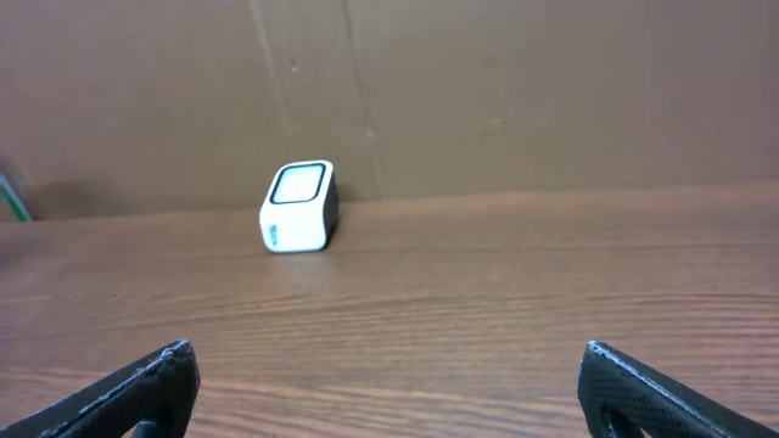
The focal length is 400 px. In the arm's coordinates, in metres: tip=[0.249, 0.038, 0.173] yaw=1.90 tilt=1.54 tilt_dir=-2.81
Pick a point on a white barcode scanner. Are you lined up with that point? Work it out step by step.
White barcode scanner: at (298, 212)
Where the gripper would land if it went straight down: below the picture
Offset right in the picture ≈ -0.138 m
Offset up in the picture ≈ 0.395 m
Picture right, in the arm's axes = (cos(yaw), sin(yaw)) = (cos(1.90), sin(1.90)) = (-0.323, 0.946)
Picture up, in the arm's axes = (-sin(yaw), cos(yaw)) = (-0.946, -0.323)
Move = offset right × picture right + offset up × picture up = -0.138 × (-0.323, 0.946) + 0.395 × (-0.946, -0.323) = (-0.329, -0.258) m
Goal = tip + move = (0.249, 0.038) + (-0.329, -0.258) = (-0.080, -0.220) m
Distance to move = √((-0.329)² + (-0.258)²) = 0.418 m
Lined up (within 0.02 m)? 0.418 ≥ 0.02, so no
